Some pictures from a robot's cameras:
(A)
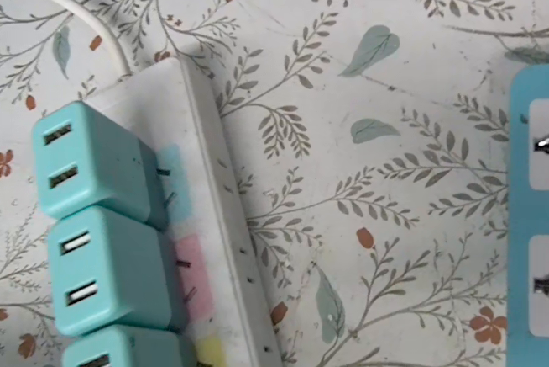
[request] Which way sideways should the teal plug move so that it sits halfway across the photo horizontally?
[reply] Right
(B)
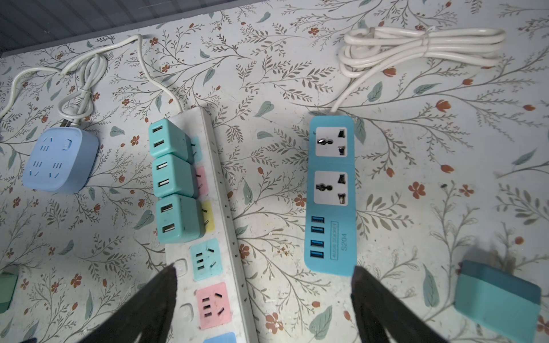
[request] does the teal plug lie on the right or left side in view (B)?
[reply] Left
